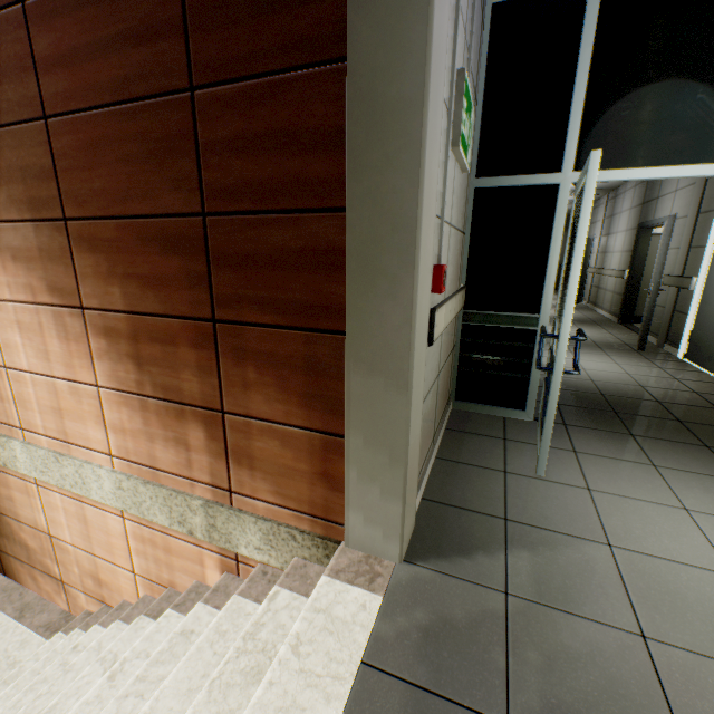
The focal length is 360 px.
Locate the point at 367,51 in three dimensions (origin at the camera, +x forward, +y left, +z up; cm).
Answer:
(123, -4, 105)

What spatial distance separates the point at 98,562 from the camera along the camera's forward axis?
286 cm

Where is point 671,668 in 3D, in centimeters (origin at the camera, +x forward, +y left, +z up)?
(129, -114, -113)

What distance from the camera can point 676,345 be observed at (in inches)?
219

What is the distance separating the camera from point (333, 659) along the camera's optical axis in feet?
4.29

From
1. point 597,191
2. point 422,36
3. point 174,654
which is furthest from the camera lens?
point 597,191

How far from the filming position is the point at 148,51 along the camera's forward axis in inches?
61.6

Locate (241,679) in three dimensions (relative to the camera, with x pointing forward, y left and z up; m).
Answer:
(1.40, 0.45, -1.26)

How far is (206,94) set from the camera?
1.51 m

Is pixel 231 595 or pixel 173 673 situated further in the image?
pixel 231 595

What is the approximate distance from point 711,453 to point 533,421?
123 cm

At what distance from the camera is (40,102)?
6.13 feet

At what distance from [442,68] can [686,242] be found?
6460mm

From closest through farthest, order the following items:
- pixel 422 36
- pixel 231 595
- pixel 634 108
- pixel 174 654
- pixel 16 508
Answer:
pixel 422 36 < pixel 174 654 < pixel 231 595 < pixel 634 108 < pixel 16 508

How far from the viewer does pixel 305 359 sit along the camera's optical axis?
1.67 metres

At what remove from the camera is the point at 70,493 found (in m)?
2.75

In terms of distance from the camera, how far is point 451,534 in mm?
1906

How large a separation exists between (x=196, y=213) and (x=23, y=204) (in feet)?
4.30

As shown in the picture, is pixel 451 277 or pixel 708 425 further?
pixel 708 425

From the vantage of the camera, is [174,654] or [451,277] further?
[451,277]

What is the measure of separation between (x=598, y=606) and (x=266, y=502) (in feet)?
5.35

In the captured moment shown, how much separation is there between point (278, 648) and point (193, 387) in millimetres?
1296

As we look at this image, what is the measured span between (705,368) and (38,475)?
7.42 metres
